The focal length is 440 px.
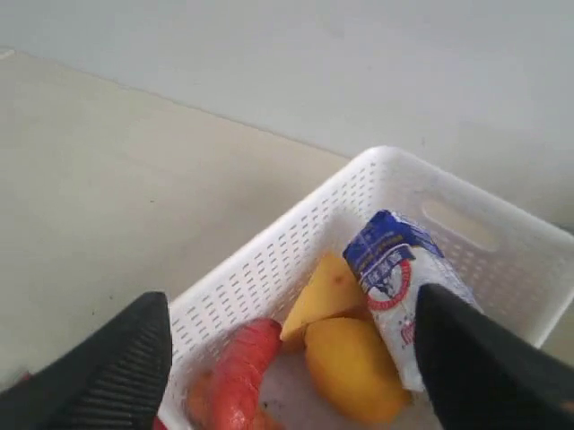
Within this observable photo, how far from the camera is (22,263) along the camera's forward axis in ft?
1.219

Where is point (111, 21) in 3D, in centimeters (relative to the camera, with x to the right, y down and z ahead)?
(-19.4, -19.8, 49.9)

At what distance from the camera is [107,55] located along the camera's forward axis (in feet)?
1.791

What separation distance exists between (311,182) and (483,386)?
1.088ft

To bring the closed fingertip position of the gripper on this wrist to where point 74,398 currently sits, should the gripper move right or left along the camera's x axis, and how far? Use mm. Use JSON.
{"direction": "left", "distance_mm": 35}

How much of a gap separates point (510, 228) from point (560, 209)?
119 mm

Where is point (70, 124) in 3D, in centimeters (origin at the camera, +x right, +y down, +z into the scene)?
(-24.5, -8.4, 50.9)

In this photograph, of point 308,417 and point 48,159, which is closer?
point 308,417

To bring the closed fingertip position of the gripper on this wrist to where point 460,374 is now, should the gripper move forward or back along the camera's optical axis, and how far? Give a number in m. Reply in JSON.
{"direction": "back", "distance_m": 0.027}

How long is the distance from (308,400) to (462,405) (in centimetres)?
19.9

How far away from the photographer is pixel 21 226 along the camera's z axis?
0.402m

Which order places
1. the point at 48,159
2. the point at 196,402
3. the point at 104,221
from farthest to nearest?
1. the point at 48,159
2. the point at 104,221
3. the point at 196,402

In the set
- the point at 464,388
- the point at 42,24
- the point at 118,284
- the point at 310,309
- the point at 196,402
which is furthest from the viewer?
the point at 42,24

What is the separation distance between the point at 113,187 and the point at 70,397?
0.382 metres

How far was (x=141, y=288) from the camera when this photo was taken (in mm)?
346

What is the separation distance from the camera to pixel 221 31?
0.419 metres

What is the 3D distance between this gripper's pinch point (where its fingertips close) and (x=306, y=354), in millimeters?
152

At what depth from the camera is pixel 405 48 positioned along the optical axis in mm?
333

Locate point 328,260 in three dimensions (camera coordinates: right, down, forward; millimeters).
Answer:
(30, 44, 307)

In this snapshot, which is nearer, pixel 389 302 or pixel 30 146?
pixel 389 302

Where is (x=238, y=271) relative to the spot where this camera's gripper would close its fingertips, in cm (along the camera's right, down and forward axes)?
(-2.9, 0.9, 13.5)

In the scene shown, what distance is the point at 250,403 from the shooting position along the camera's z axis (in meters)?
0.239

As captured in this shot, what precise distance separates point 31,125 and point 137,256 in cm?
26.0

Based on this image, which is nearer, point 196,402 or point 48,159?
point 196,402

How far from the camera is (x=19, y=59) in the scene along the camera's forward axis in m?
0.631

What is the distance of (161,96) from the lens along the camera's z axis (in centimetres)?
53.8

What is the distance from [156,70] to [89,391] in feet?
1.597
